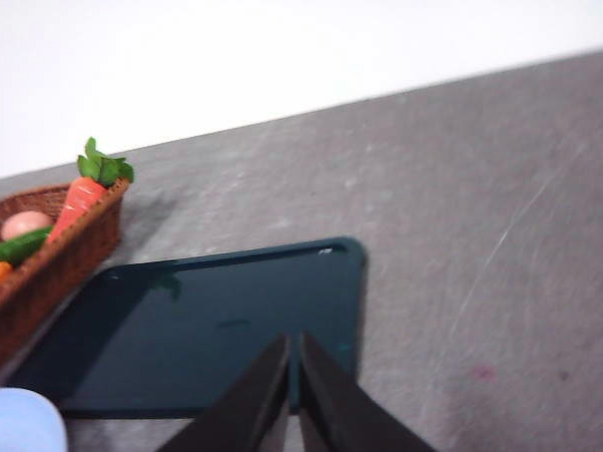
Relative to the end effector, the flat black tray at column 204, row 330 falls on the left.
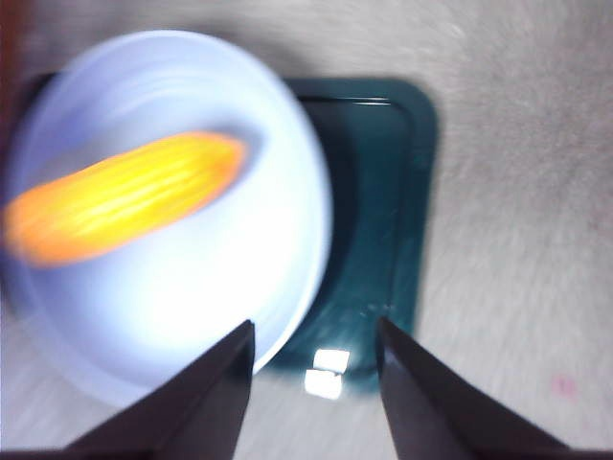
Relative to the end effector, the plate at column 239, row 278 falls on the left.
